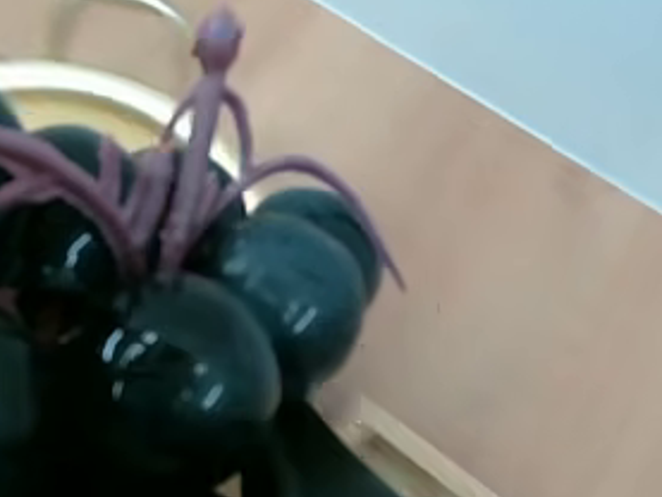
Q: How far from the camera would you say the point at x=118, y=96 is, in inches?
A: around 11.7 in
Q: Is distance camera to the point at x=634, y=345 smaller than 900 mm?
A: yes
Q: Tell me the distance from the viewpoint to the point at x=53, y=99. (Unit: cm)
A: around 29.5 cm
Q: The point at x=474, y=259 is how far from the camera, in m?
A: around 0.375 m
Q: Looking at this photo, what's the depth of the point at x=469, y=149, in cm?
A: around 39.5 cm
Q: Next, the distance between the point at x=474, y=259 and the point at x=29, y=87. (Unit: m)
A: around 0.184 m
